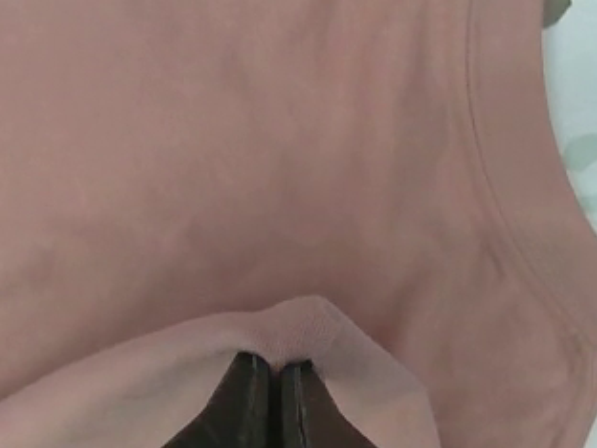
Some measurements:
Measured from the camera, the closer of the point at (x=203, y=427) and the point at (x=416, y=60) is the point at (x=203, y=427).
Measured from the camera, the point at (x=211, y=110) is 24.5cm away.
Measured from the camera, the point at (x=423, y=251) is 25.2cm away.
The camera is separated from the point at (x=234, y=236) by 25.5cm.
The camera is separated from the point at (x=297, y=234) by 25.4cm.
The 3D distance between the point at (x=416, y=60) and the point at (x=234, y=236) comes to 8.2cm.
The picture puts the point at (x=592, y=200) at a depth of 24.3cm.
